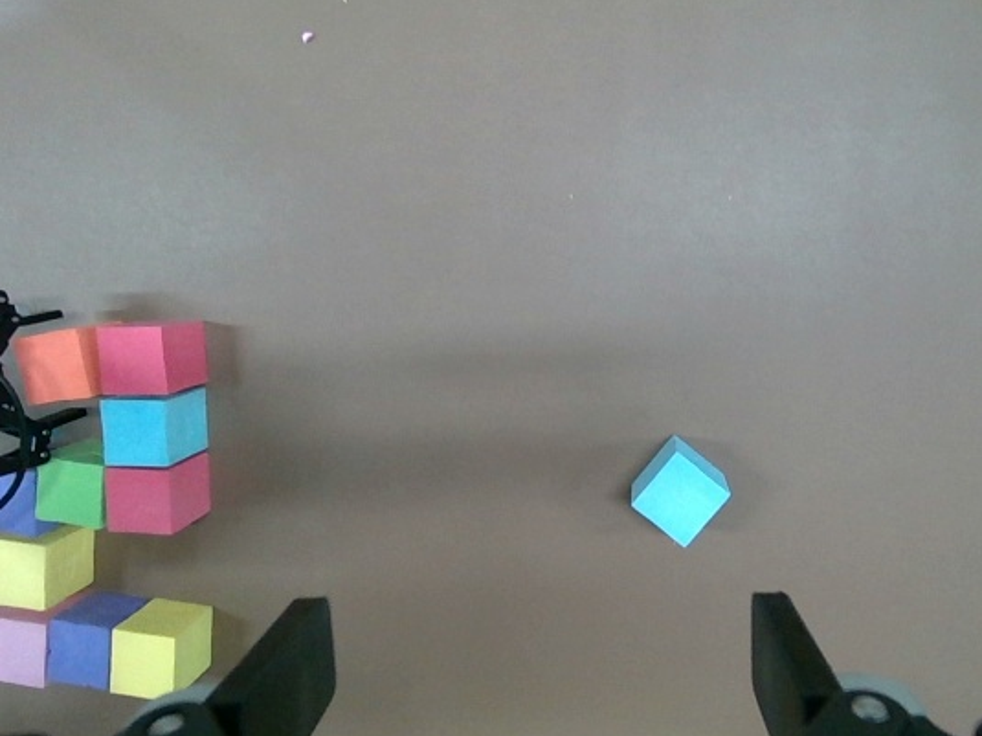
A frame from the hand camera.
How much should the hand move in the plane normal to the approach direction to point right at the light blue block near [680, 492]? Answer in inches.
3.4 in to the right / 4.4 in down
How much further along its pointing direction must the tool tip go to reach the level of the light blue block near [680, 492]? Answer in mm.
~413 mm
